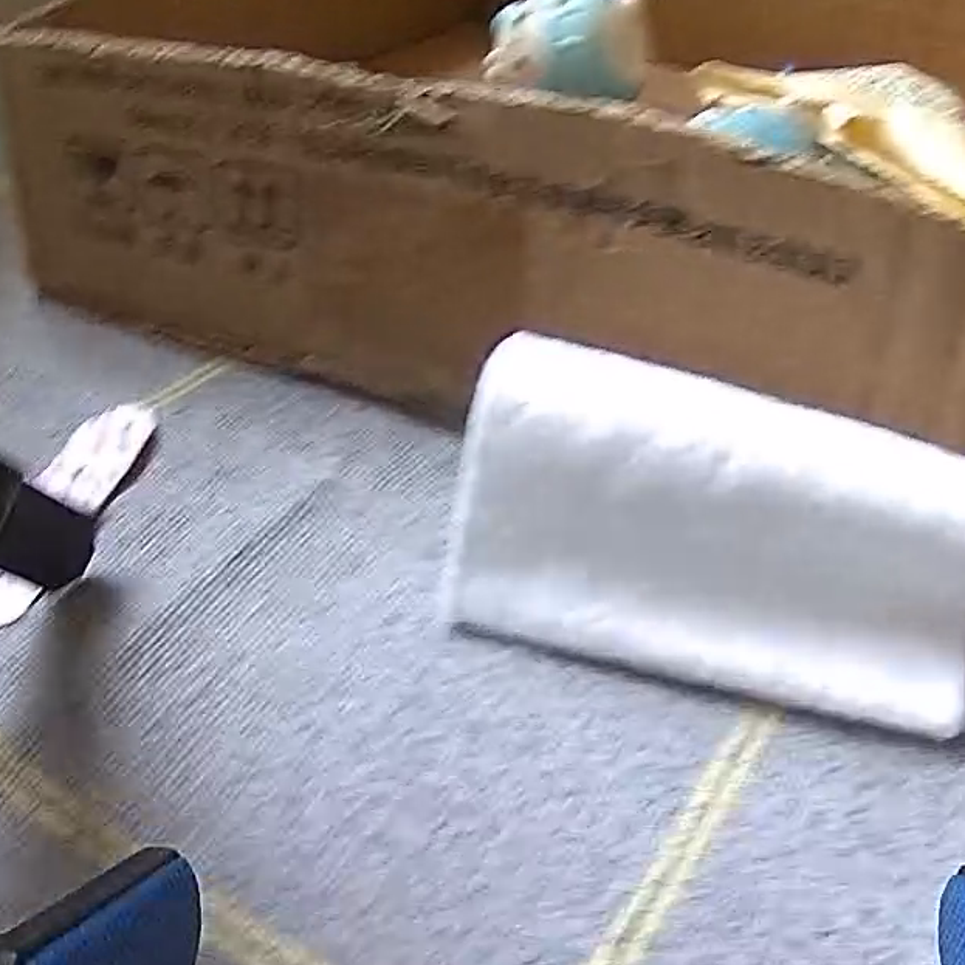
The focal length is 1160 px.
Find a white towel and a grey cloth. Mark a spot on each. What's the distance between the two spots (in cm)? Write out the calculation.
White towel: at (659, 519), depth ≈ 19.2 cm
Grey cloth: at (530, 910), depth ≈ 16.9 cm
Difference across the image ≈ 6.3 cm
Depth difference = 19.2 − 16.9 = 2.3 cm
Total distance = √(difference across the image² + depth difference²) = √(6.3² + 2.3²) = 6.7 cm
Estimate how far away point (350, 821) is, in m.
0.178
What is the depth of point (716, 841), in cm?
18.1
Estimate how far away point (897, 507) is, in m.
0.182
